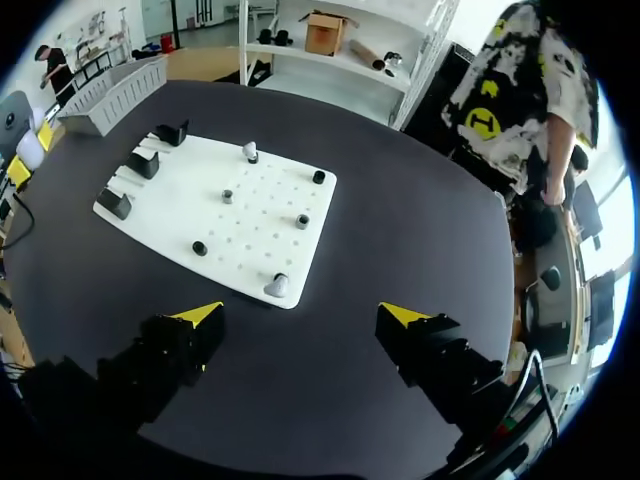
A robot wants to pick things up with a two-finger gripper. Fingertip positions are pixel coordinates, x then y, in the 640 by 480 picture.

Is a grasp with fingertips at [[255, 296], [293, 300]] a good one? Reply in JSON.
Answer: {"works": true}

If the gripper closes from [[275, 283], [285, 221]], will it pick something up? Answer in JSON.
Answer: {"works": false, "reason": "finger_hits_object"}

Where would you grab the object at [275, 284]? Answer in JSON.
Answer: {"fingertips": [[252, 289], [298, 292]]}

